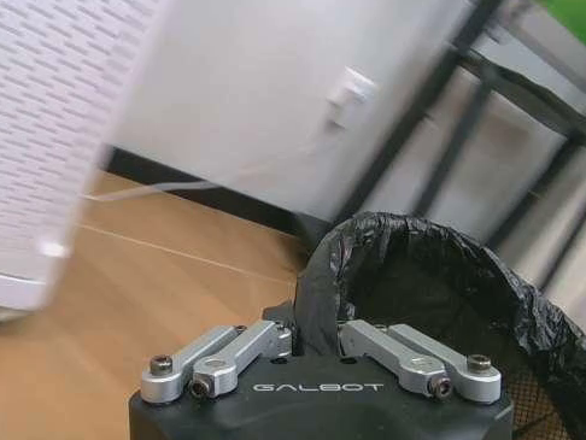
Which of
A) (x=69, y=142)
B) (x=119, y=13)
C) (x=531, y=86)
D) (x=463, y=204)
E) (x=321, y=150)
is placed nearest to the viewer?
(x=119, y=13)

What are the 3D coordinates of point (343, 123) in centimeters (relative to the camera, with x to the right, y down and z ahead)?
(11.6, -22.5, 110.6)

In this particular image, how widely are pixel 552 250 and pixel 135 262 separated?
117.3cm

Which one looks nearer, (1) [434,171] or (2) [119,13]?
(2) [119,13]

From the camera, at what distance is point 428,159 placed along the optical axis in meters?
1.28

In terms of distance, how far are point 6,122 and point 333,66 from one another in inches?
30.24

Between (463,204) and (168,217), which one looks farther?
(463,204)

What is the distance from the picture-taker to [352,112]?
1.10 meters

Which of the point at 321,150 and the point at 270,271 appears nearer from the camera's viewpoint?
the point at 270,271

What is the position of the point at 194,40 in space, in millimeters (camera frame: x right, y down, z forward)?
(-196, -359, 933)

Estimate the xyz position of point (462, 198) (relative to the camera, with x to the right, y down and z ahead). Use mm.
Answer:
(493, -64, 1397)

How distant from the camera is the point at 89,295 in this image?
0.70 m

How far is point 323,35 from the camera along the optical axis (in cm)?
100.9

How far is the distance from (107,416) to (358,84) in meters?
0.85

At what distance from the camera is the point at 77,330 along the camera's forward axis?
63.1 centimetres

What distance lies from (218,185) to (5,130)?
2.337 ft

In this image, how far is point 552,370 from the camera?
0.27m

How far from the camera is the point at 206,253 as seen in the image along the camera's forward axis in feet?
3.17

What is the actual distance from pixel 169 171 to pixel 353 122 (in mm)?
449

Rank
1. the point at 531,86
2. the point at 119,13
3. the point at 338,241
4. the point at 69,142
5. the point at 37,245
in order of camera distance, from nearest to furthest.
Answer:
the point at 338,241, the point at 119,13, the point at 69,142, the point at 37,245, the point at 531,86

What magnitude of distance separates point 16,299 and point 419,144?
3.280 feet

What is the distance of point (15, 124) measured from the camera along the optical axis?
421 millimetres

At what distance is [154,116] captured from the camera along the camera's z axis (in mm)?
991
